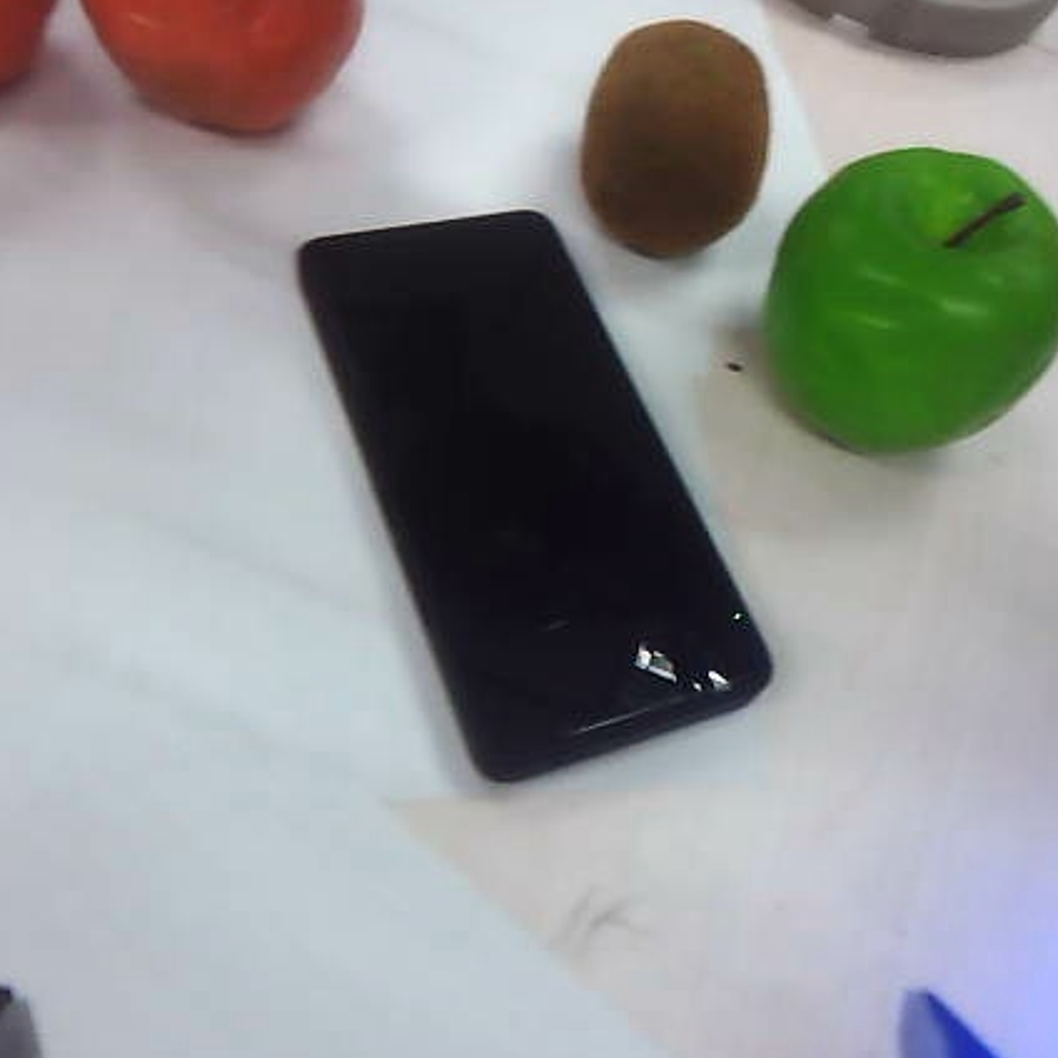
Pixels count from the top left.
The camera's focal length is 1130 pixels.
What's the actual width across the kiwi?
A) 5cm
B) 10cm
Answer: A
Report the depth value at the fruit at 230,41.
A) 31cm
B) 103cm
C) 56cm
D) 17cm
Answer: A
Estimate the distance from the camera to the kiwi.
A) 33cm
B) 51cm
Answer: A
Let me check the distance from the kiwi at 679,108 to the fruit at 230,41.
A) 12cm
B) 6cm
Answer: A
